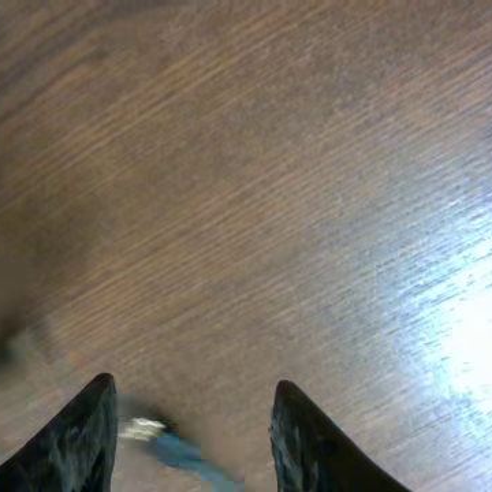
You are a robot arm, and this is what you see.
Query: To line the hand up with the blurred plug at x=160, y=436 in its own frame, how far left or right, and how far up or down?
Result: Left 1.6 cm and down 8.4 cm.
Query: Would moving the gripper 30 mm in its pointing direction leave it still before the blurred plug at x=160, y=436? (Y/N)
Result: Y.
